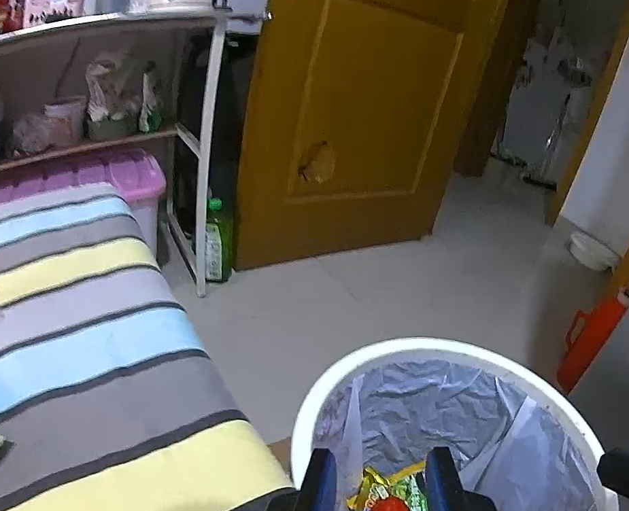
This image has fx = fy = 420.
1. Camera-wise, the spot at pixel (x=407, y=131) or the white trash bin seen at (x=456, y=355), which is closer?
white trash bin seen at (x=456, y=355)
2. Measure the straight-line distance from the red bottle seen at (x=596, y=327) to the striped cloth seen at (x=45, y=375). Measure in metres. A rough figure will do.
1.12
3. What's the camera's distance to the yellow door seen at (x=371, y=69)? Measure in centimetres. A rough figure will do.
110
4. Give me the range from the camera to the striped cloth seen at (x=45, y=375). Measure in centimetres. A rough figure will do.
20
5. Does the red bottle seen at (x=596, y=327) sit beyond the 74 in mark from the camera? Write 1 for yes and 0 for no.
0
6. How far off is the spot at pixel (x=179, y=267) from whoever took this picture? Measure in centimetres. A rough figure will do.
122
